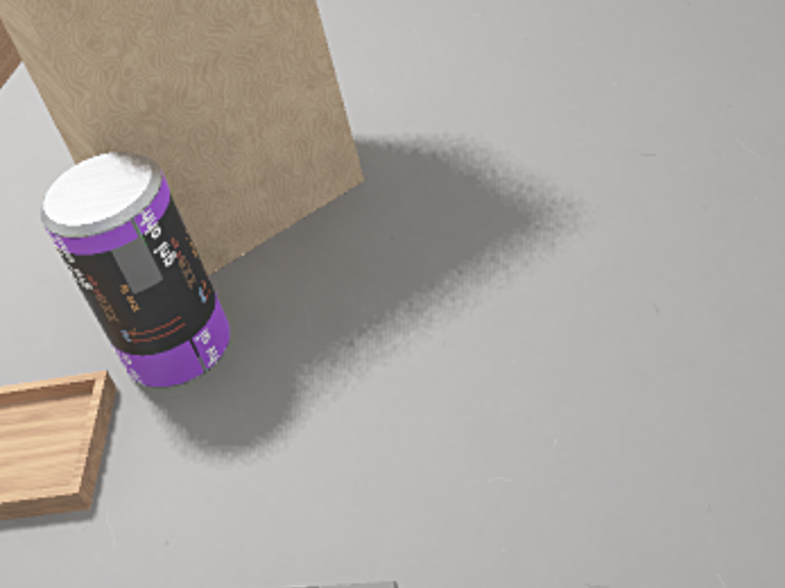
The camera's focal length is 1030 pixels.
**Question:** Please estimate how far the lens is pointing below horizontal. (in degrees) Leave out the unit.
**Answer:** 42

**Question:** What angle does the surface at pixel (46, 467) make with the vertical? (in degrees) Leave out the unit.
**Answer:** 90

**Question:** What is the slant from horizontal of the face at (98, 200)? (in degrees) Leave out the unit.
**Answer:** 0

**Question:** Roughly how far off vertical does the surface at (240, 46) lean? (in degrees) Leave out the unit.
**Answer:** 0

